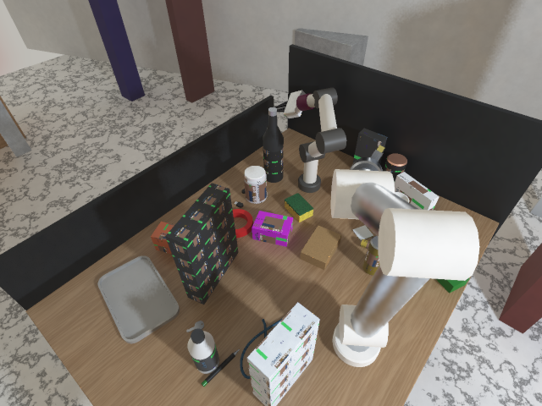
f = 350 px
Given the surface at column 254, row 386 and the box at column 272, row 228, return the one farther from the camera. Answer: The box at column 272, row 228.
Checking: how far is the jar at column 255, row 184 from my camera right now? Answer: Approximately 48in.
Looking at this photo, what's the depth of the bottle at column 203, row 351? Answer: Approximately 31in.
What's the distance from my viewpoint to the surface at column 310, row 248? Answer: Approximately 43in.
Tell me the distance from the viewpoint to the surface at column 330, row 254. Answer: Approximately 42in.
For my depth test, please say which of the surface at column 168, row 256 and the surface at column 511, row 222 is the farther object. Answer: The surface at column 511, row 222.
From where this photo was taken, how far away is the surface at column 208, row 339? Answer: Approximately 32in.
